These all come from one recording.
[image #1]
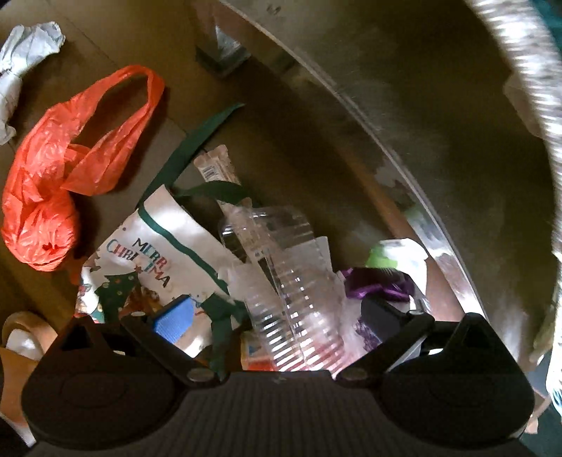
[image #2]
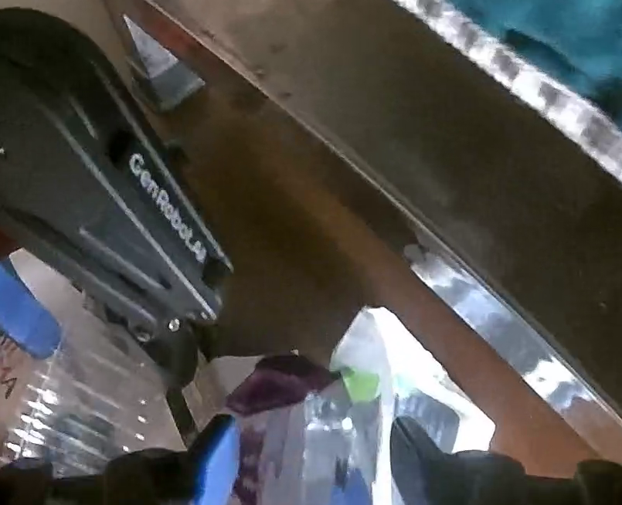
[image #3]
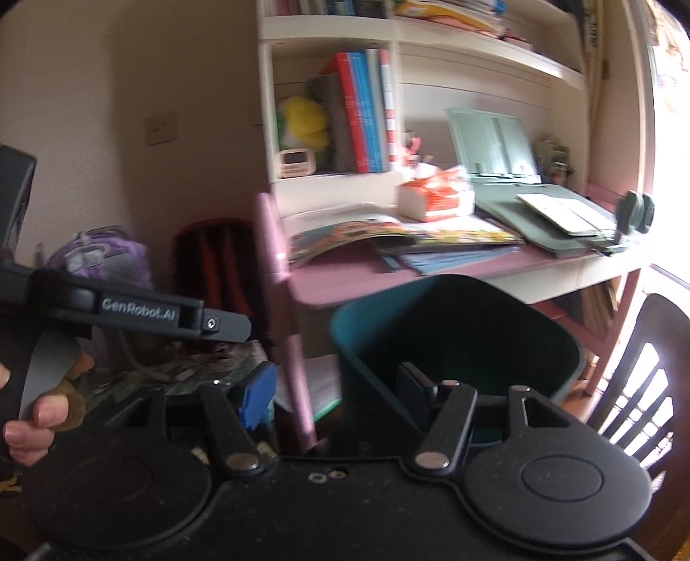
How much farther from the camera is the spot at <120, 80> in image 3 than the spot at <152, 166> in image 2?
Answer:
482 mm.
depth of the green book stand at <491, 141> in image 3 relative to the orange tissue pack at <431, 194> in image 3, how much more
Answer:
260 mm.
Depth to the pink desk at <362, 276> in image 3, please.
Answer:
418 mm.
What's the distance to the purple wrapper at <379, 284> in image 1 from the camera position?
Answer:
158 mm.
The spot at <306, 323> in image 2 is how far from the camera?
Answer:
271 mm.
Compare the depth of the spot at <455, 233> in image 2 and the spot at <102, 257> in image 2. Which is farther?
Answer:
The spot at <455, 233> in image 2.
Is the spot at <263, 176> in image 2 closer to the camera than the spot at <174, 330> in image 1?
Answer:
No.
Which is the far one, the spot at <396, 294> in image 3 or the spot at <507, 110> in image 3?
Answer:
The spot at <507, 110> in image 3.
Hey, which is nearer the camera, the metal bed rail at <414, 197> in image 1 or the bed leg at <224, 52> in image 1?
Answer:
The metal bed rail.
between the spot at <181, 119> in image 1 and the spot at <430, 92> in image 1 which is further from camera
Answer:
The spot at <181, 119> in image 1.
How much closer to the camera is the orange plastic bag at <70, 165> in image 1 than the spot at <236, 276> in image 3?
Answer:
662 mm.
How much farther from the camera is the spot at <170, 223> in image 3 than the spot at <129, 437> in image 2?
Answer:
578 mm.
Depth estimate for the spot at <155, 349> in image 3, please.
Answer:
781 mm.
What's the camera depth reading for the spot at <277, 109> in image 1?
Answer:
205 mm.
